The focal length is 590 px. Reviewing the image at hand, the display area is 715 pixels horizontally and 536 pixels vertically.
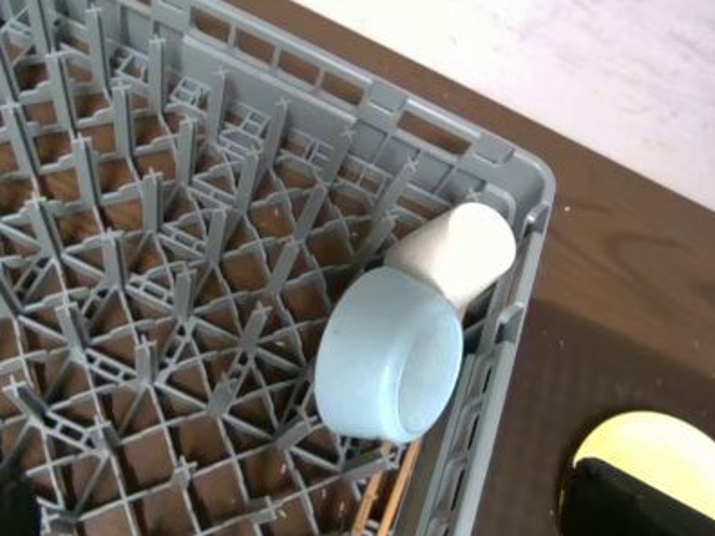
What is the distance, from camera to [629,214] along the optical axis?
0.635 m

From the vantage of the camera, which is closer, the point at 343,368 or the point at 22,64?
the point at 343,368

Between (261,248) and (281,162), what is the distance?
9.0 centimetres

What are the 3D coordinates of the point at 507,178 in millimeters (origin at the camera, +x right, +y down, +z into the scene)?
(120, -72, 495)

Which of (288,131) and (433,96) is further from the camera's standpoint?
(433,96)

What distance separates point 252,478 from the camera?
40.5 cm

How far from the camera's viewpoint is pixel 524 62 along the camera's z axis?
0.602m

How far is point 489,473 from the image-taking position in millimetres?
463

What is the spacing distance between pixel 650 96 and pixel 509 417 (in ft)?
1.105

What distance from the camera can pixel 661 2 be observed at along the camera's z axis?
51.8 centimetres

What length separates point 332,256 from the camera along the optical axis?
1.633ft

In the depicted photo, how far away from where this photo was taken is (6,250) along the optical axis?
417mm

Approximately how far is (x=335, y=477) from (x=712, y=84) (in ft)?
1.567

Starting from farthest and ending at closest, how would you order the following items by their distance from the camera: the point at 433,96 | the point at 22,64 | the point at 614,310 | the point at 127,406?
1. the point at 433,96
2. the point at 614,310
3. the point at 22,64
4. the point at 127,406

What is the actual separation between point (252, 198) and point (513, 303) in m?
0.228

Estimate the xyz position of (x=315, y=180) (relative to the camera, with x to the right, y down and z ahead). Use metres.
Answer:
(-0.038, -0.078, 0.526)

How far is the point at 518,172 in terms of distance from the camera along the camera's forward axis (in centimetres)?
48.8

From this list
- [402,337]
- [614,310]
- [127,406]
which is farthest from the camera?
[614,310]

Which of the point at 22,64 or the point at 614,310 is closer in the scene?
the point at 22,64

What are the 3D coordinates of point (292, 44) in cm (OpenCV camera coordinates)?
(-5.2, -17.5, 46.4)

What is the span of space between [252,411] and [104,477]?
4.35 inches

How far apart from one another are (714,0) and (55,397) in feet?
1.937

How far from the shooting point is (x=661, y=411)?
1.757 feet
